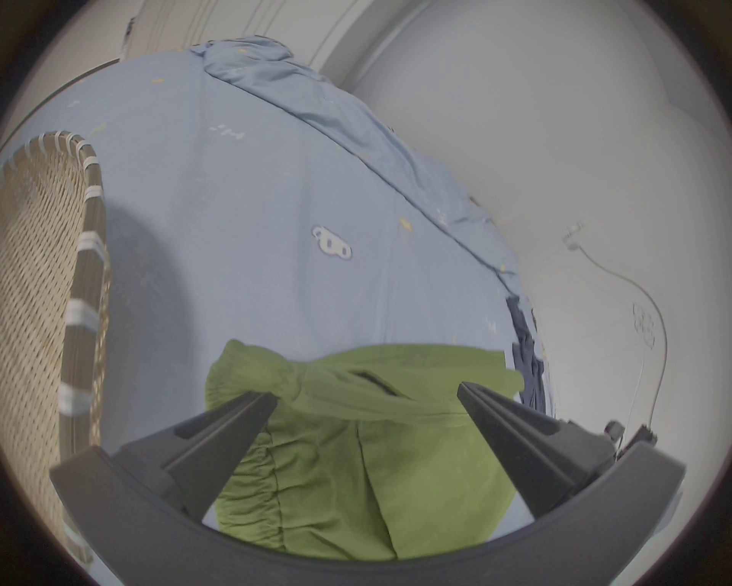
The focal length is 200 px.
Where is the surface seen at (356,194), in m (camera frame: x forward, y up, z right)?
(0.295, 0.157, -0.014)

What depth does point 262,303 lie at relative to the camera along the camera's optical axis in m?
0.141

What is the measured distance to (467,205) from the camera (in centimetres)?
56.8

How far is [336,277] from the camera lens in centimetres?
19.8

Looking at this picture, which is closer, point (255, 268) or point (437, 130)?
point (255, 268)

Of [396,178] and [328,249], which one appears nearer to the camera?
[328,249]

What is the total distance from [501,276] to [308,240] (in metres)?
0.744

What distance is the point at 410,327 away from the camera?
235mm

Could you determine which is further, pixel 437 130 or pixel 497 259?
pixel 437 130

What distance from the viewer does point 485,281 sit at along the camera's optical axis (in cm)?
53.0

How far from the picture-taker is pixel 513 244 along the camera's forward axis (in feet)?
3.946

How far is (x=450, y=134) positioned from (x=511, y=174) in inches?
21.90

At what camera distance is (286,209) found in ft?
0.638

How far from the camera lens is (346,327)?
0.589 feet

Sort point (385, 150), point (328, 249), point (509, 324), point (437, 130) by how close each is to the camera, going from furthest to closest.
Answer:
point (437, 130) → point (509, 324) → point (385, 150) → point (328, 249)

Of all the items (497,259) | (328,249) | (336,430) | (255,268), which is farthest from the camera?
(497,259)

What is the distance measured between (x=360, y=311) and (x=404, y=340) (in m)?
0.064

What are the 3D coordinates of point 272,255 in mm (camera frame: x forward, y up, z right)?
(163, 33, -82)

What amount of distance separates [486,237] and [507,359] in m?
0.397

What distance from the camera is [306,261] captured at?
0.183m

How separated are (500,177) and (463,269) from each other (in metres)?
1.329

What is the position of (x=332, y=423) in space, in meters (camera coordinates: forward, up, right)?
(0.118, -0.088, -0.023)

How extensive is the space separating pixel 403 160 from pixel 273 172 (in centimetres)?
35.3
